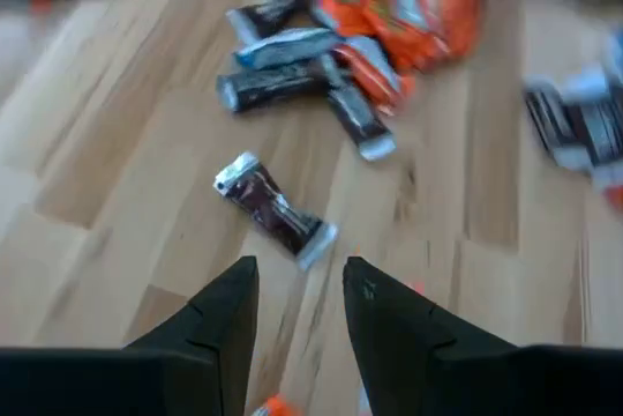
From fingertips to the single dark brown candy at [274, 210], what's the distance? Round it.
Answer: 12 cm
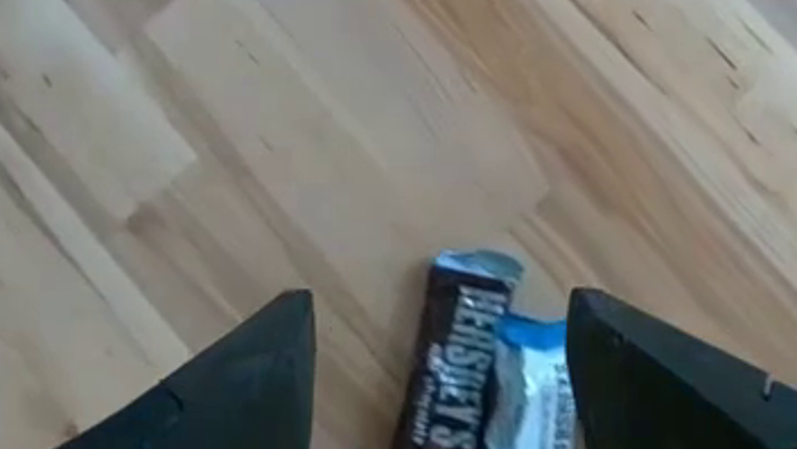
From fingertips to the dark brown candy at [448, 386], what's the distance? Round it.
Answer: 13 cm
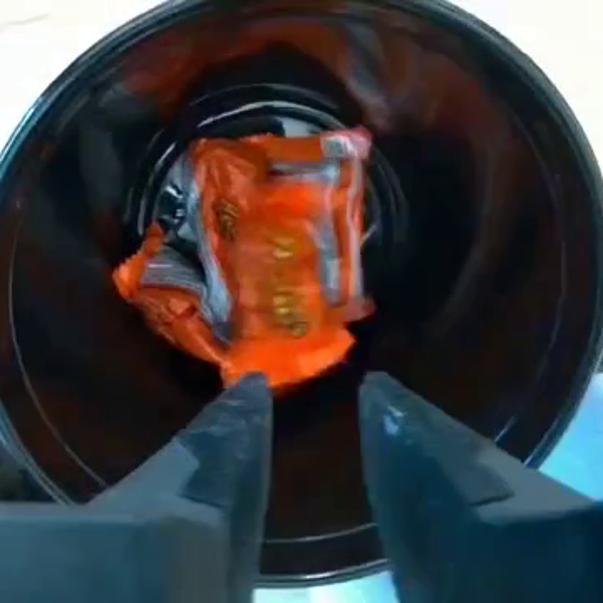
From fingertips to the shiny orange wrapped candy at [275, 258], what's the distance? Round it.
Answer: 9 cm
